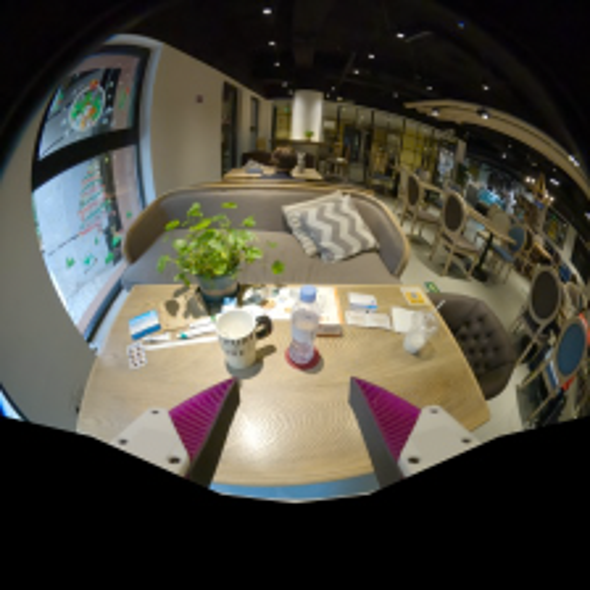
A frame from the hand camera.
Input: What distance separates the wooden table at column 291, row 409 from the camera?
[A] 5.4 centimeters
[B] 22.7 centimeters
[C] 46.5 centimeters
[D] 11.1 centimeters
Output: C
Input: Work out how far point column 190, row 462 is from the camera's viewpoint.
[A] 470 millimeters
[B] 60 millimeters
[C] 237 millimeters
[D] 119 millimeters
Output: B
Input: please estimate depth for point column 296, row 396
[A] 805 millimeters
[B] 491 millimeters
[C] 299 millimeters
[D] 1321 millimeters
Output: B
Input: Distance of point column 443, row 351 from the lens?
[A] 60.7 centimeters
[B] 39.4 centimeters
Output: A
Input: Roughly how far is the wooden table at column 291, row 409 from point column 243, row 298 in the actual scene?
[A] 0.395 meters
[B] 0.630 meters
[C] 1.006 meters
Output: A
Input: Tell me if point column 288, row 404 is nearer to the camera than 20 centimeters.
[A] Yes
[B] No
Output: B
